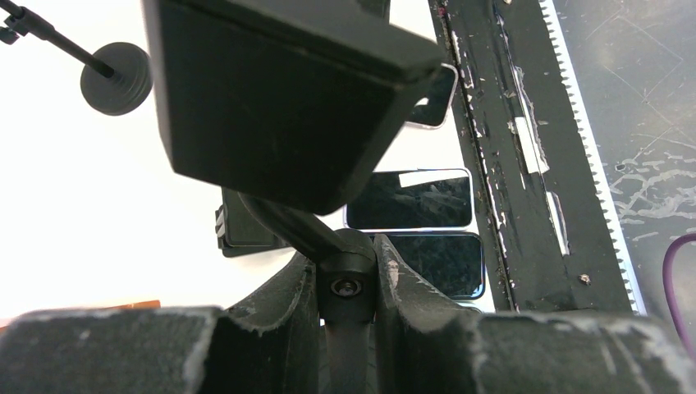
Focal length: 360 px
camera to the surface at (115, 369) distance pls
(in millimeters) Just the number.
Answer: 31
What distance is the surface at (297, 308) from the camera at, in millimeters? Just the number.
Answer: 78
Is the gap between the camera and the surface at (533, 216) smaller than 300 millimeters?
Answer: Nope.
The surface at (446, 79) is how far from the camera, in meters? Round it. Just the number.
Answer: 0.44
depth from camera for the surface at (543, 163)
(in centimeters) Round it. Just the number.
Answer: 41
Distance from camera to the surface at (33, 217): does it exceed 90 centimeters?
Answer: Nope.
